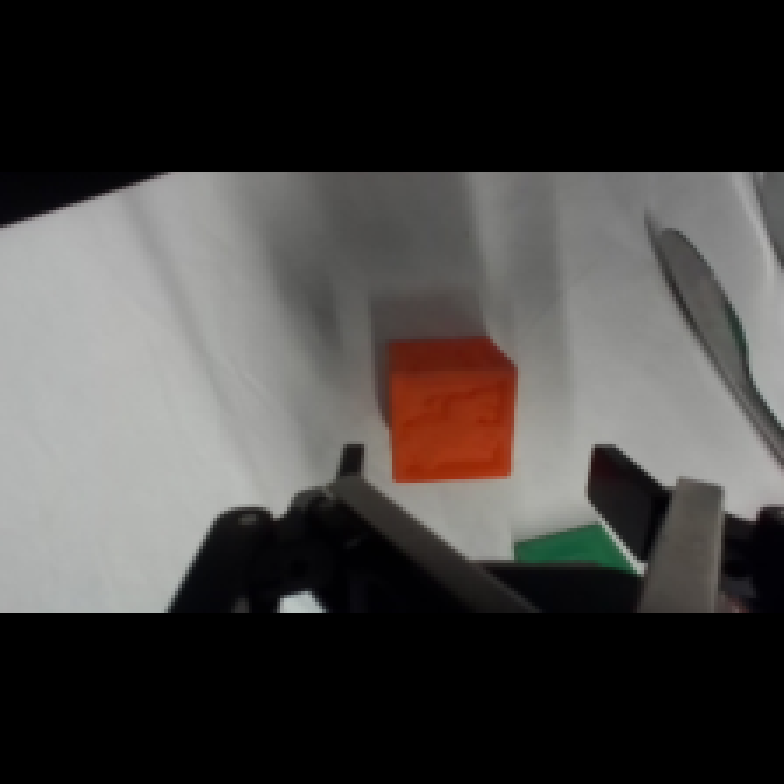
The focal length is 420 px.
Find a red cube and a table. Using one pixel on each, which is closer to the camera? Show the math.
Red cube: at (449, 407), depth ≈ 18.8 cm
Table: at (211, 351), depth ≈ 22.6 cm
Comparison: 18.8 < 22.6
Closer: red cube
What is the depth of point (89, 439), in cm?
23.9
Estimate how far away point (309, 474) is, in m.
0.251
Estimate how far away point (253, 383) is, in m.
0.232
